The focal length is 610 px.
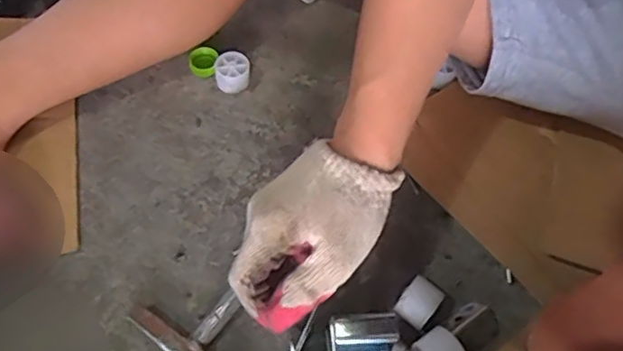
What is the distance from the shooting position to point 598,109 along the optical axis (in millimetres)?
475

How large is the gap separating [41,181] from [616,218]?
0.495 meters

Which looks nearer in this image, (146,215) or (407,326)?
(407,326)

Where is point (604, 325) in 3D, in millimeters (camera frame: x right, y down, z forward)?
(171, 87, 382)

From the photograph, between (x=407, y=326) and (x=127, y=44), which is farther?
(x=127, y=44)

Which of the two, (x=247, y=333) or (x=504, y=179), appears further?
(x=504, y=179)

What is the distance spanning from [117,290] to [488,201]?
1.067ft

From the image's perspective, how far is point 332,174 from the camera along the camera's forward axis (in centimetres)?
41.2

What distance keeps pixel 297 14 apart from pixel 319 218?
33.0 cm

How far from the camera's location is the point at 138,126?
58.2 centimetres

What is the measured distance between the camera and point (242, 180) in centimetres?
55.7

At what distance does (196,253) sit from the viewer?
0.522m

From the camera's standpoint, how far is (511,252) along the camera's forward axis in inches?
20.65

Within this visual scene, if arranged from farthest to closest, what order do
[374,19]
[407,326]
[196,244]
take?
[196,244], [407,326], [374,19]

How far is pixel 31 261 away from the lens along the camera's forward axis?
506 mm

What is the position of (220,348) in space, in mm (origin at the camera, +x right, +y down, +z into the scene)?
(-72, 133, 482)

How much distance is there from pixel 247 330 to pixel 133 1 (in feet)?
0.992

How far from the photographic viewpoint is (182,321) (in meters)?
0.493

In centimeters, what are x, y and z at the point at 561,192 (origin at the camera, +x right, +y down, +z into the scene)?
(21.2, 1.3, 53.9)

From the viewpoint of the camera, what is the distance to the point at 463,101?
0.581 metres

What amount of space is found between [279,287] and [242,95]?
0.820ft

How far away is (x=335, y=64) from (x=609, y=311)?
0.342 metres

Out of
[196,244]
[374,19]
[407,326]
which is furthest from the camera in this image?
[196,244]
